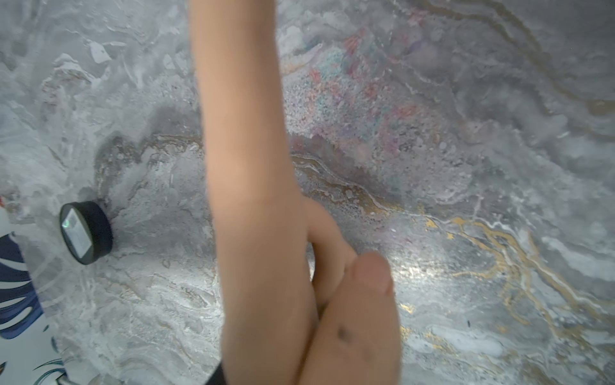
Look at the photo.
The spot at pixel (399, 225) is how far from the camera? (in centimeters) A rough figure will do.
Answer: 15
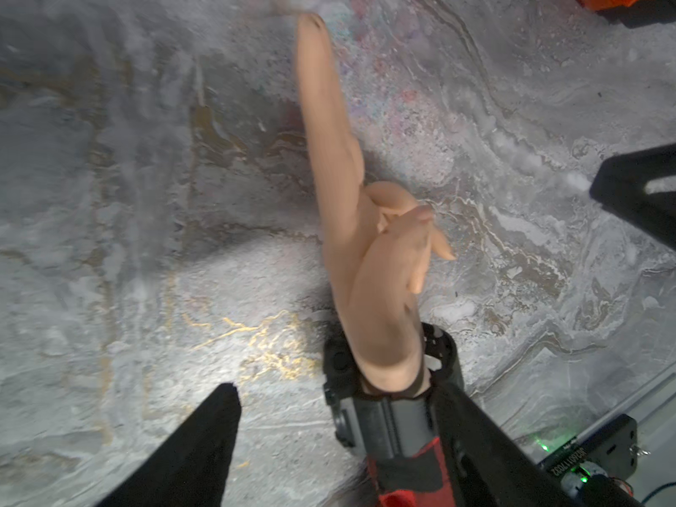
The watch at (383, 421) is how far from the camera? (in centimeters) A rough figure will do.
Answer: 13
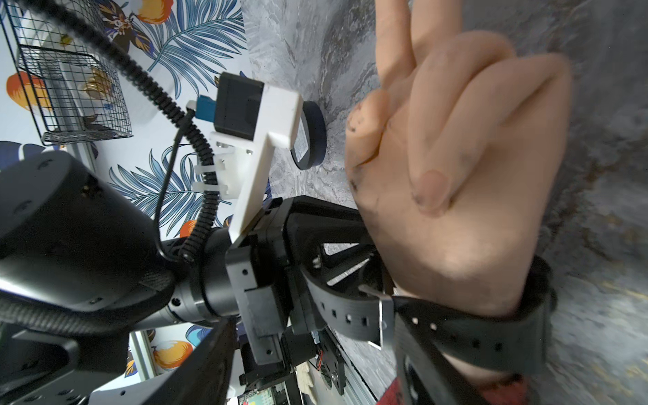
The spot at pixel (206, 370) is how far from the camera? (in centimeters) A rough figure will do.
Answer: 7
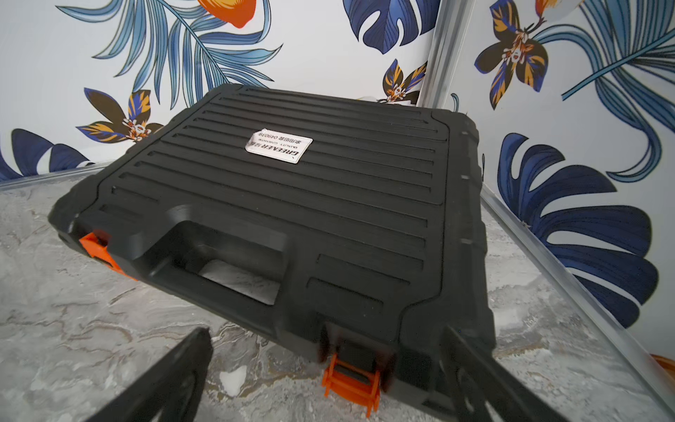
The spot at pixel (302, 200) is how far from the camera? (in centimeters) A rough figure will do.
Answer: 20
